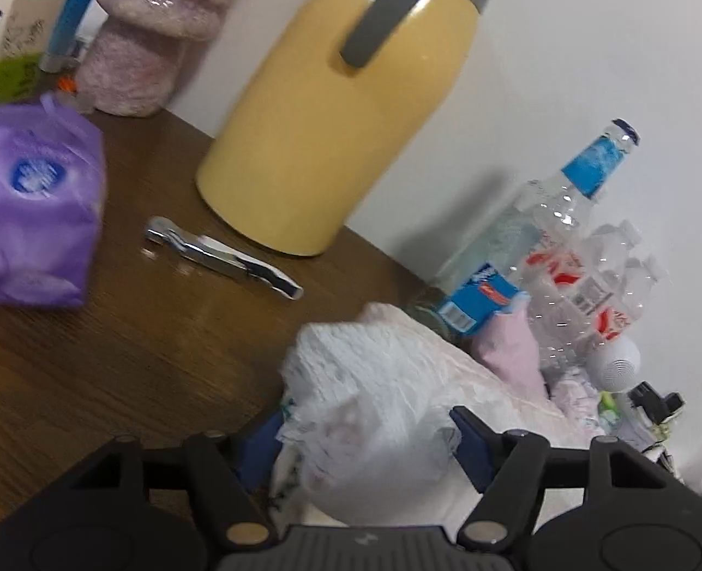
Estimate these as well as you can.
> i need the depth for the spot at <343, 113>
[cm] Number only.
26.5
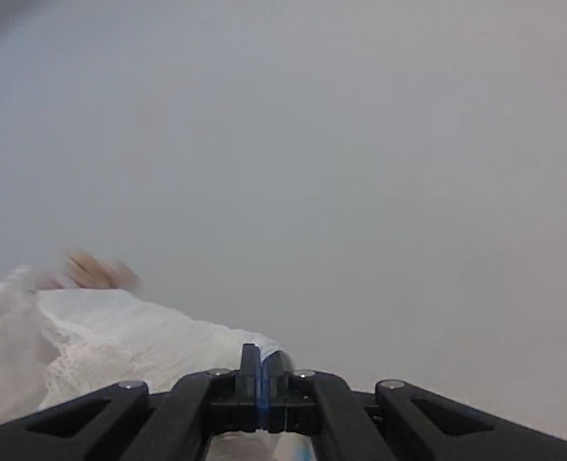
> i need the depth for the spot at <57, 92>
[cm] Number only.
123.8
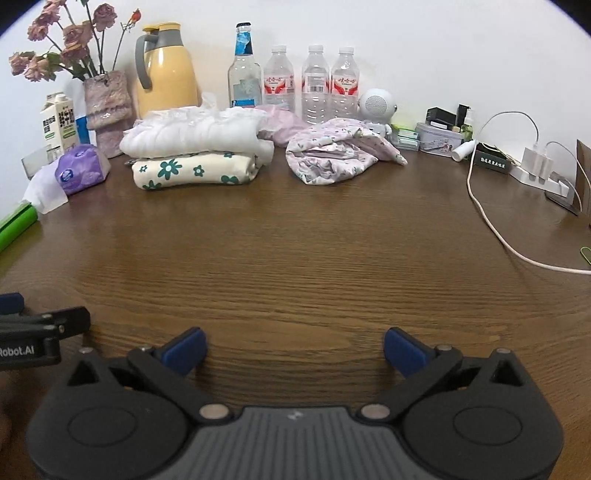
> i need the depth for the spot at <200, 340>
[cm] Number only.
12.9
